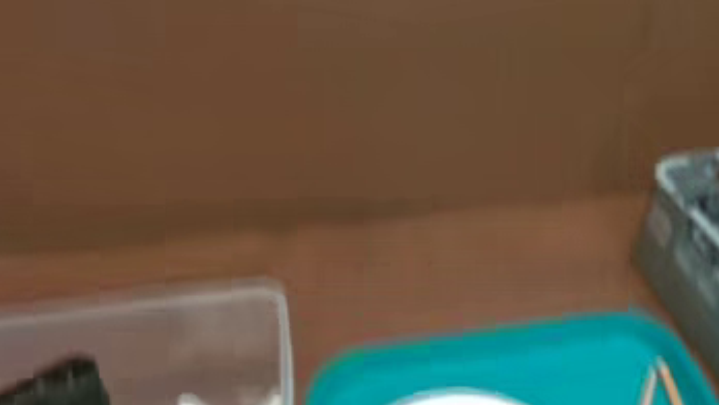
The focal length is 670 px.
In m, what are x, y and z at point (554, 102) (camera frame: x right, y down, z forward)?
(0.192, -0.098, 0.640)

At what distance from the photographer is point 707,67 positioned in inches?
24.61

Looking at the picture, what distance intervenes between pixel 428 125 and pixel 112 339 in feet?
1.078

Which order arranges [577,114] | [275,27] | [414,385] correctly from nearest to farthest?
[414,385] → [275,27] → [577,114]

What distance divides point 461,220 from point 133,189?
0.330 m

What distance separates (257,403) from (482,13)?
375 millimetres

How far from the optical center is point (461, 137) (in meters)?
0.658

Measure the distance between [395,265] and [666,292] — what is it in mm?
251

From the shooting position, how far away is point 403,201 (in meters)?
0.705

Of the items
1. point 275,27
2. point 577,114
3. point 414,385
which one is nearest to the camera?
point 414,385

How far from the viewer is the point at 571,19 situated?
586mm

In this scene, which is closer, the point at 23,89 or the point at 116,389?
the point at 116,389

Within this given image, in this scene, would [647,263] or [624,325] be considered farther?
[647,263]

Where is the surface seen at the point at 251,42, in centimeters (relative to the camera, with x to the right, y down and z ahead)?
(-9.3, -14.0, 59.2)

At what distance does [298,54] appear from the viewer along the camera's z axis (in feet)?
1.967

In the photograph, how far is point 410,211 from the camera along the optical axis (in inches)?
28.05

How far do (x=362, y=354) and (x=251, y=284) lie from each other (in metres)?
0.156

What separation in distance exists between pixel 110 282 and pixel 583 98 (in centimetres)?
49.1

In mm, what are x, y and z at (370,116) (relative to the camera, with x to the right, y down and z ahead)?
(12, -82, 641)

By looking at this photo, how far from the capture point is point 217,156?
66.4 cm

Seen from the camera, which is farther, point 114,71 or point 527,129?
point 527,129

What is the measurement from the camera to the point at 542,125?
65.4 cm

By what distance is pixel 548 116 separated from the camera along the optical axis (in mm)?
650
